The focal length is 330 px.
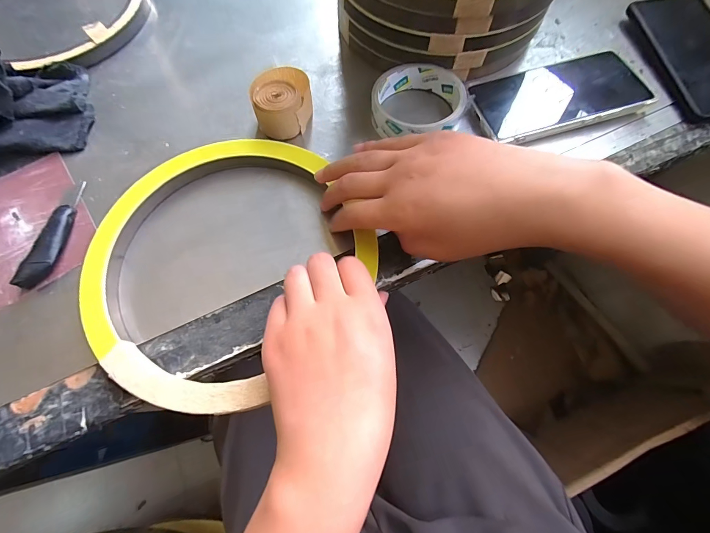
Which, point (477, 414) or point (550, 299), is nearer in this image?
point (477, 414)

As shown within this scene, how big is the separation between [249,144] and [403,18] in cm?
18.4

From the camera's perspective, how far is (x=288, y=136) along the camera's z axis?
31.7cm

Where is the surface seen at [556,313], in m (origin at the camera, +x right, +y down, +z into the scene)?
(0.621, 0.143, 1.019)

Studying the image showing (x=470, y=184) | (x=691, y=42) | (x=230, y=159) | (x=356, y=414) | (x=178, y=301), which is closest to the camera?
(x=356, y=414)

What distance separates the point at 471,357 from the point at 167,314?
2.963 ft

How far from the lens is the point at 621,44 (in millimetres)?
366

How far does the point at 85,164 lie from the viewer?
1.044ft

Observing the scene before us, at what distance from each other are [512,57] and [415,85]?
11.3 centimetres

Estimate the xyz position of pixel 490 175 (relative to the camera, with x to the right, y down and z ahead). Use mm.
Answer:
(79, -52, 191)

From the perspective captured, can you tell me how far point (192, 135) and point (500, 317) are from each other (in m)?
0.960

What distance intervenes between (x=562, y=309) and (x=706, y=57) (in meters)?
0.813

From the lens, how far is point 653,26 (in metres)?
0.358

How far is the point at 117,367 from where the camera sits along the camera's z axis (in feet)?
0.742

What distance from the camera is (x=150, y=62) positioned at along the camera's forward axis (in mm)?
371

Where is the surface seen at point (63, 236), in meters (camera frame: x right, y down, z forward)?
(-0.245, -0.025, 0.278)

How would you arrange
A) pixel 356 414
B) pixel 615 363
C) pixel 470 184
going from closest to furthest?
pixel 356 414 < pixel 470 184 < pixel 615 363

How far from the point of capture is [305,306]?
19.7cm

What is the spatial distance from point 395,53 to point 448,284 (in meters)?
0.769

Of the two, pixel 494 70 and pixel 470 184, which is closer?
pixel 470 184

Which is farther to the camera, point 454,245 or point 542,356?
point 542,356

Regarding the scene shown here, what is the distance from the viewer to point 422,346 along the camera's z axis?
0.442m

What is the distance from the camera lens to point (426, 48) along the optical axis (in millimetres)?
313
